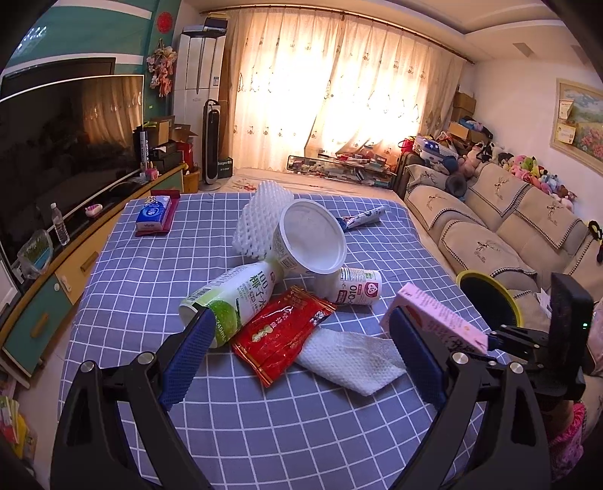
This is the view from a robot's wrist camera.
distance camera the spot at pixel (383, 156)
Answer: approx. 267 centimeters
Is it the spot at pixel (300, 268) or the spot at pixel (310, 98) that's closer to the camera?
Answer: the spot at pixel (300, 268)
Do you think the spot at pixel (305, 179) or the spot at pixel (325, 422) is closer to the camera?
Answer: the spot at pixel (325, 422)
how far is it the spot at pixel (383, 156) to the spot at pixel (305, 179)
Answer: approx. 114 centimeters
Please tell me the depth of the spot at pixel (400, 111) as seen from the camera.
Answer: approx. 234 centimeters
